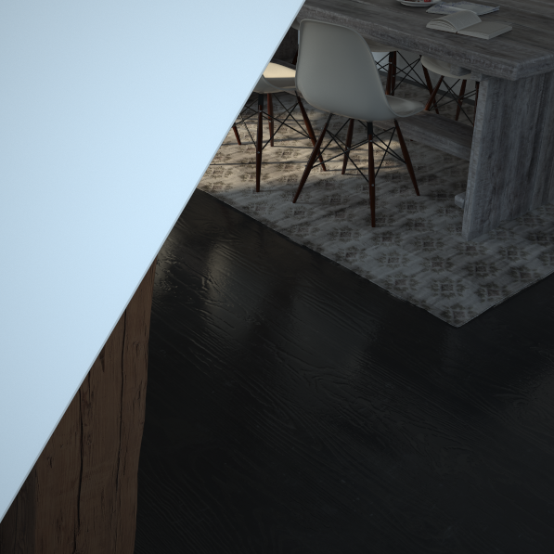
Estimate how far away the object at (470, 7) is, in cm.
329.3
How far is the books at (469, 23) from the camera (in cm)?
299.4
